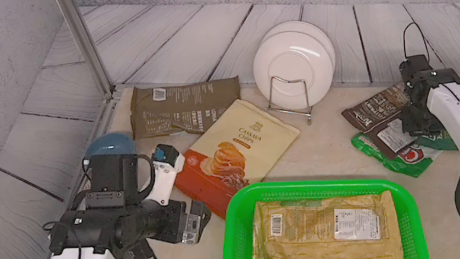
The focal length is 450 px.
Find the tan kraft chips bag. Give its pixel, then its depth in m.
(338, 249), 0.886 m
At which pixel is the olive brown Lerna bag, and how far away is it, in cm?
(185, 107), 117.1 cm
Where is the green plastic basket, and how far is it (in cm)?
(238, 211), 89.4 cm
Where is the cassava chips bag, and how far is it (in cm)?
(242, 144), 107.9 cm
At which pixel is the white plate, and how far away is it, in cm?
(294, 65), 108.7 cm
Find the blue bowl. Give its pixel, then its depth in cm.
(112, 145), 106.6 cm
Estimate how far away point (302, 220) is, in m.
0.917
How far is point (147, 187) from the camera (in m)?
0.667
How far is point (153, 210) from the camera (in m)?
0.671
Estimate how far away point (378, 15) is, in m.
1.097
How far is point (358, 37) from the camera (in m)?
1.144
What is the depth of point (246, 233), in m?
0.923
